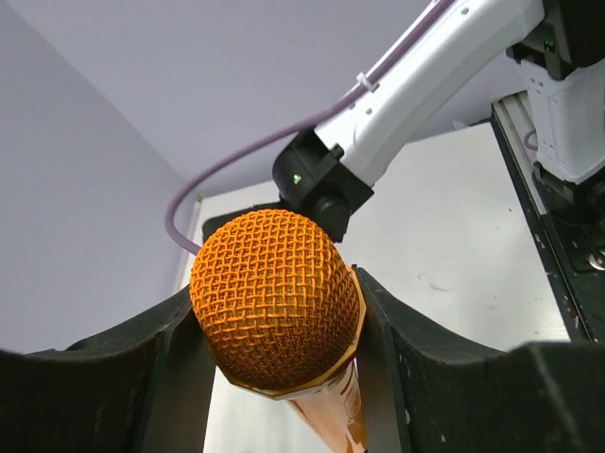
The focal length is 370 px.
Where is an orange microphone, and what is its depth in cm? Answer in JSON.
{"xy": [278, 302], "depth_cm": 9.7}
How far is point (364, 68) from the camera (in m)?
0.714
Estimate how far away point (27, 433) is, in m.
0.047
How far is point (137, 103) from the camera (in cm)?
79.0
